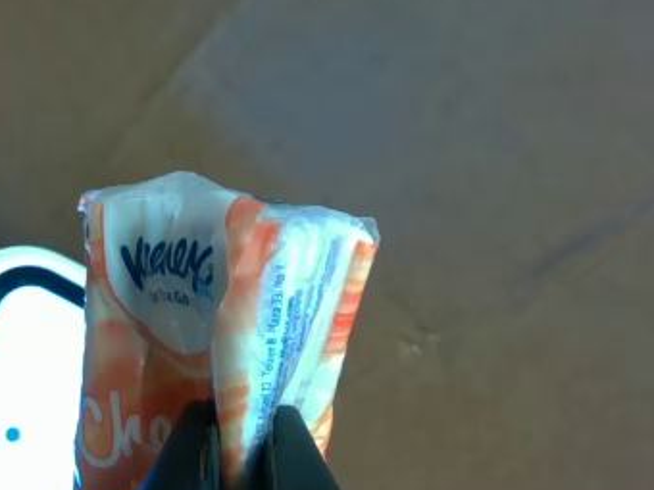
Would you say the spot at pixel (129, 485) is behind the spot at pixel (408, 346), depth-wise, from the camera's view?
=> no
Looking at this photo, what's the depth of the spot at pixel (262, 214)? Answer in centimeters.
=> 8.6
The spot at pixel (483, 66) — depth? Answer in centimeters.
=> 19.7
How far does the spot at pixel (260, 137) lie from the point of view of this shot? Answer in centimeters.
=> 22.7
